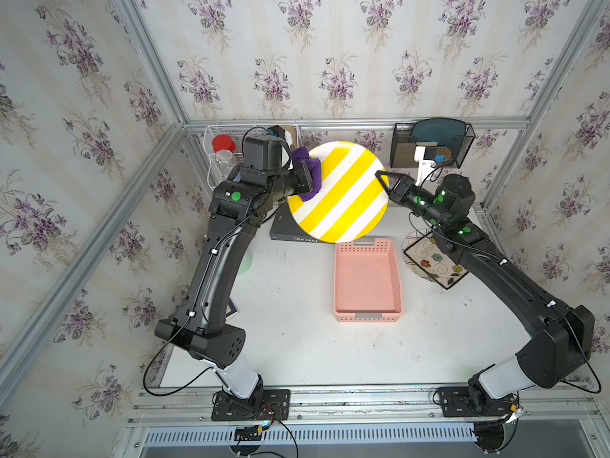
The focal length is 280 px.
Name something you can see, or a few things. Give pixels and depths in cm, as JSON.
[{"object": "red lidded jar", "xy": [219, 142], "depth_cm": 92.8}, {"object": "pink plastic basket", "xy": [362, 265], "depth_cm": 103.8}, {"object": "teal plate in holder", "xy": [445, 133], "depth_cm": 93.9}]
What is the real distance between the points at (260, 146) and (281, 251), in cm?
66.7
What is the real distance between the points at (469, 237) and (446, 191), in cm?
10.6
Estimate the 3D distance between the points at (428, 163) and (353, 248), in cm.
49.1
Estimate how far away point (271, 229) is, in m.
1.094
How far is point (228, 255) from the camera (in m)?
0.431
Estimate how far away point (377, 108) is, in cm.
95.8
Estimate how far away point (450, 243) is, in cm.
56.4
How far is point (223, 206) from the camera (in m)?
0.450
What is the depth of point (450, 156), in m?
0.988
